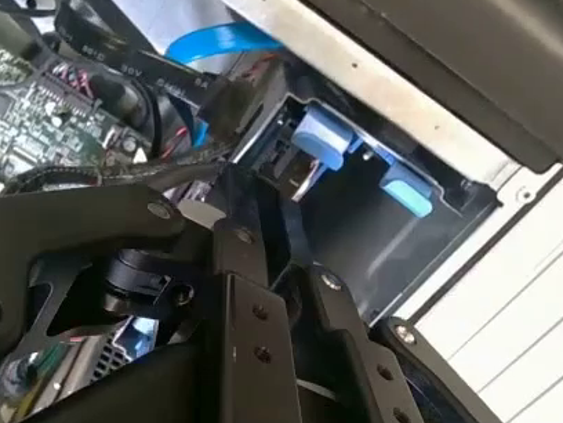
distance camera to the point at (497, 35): 13.9 centimeters
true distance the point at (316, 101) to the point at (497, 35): 4.9 centimeters
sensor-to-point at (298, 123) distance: 16.6 centimeters
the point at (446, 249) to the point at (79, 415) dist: 13.3 centimeters
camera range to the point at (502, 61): 14.1 centimeters
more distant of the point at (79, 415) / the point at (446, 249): the point at (446, 249)
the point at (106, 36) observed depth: 11.6 centimeters
